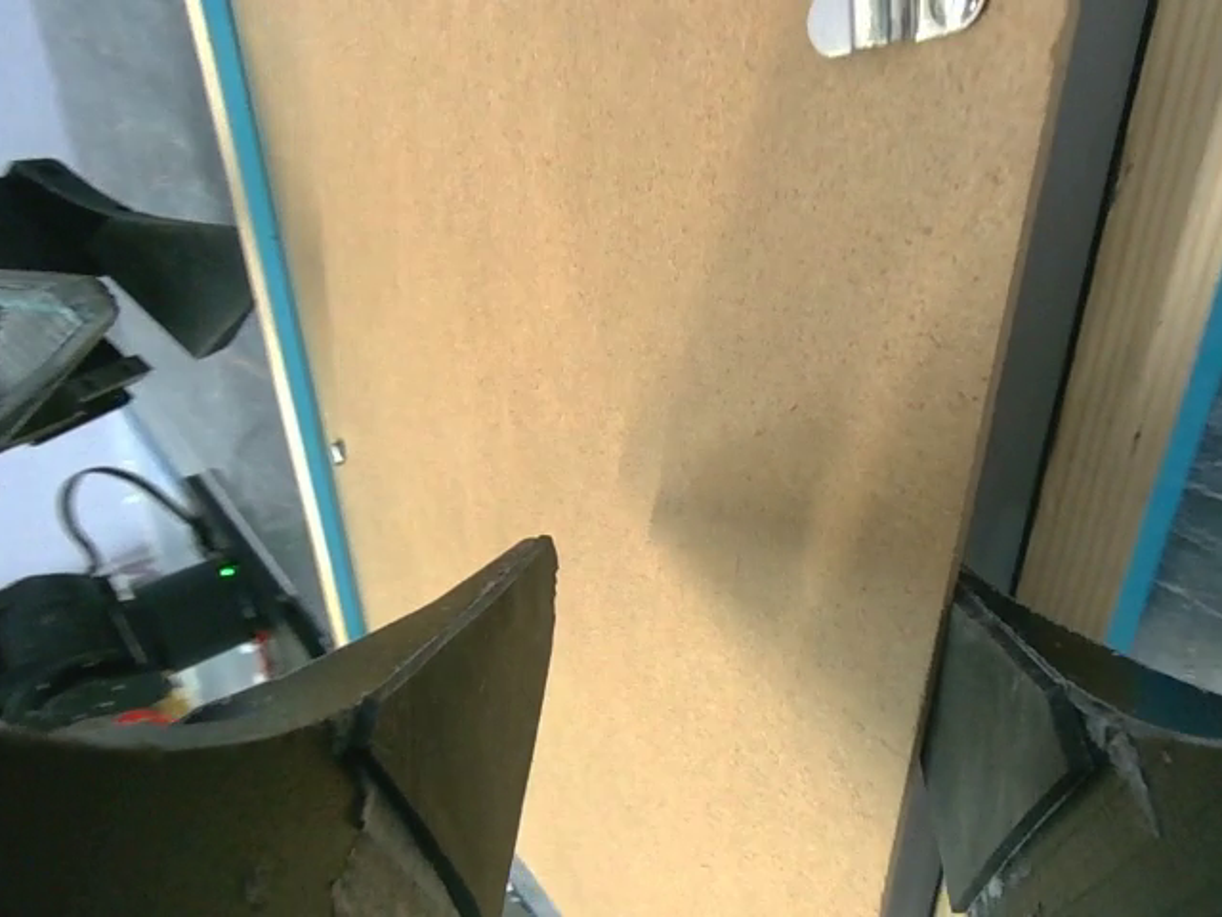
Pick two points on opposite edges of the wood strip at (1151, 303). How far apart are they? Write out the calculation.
Actual size ≈ 1.5 cm
Edges: (1093, 285), (1206, 321)
Size in the image = √((1206 − 1093)² + (321 − 285)²) = 119 px
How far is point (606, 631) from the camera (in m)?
0.208
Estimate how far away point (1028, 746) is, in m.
0.082
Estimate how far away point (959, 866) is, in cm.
10.8
